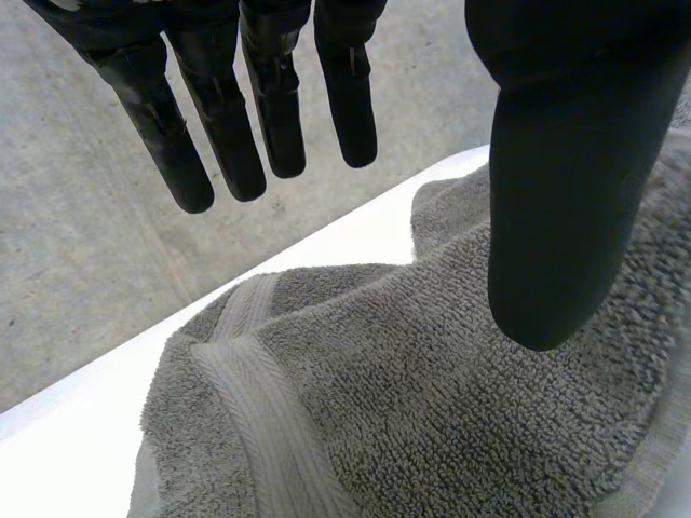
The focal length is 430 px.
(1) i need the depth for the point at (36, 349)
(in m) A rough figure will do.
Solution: 0.57 m, roughly.
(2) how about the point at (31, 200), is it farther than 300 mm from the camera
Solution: Yes
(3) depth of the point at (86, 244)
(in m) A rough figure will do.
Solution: 0.60 m from the camera.
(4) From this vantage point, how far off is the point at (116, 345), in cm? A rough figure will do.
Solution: I'd estimate 62 cm.
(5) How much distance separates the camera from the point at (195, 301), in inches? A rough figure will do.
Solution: Somewhere near 27 in.
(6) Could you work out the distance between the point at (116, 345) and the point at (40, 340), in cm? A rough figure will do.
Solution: About 9 cm, straight-line.
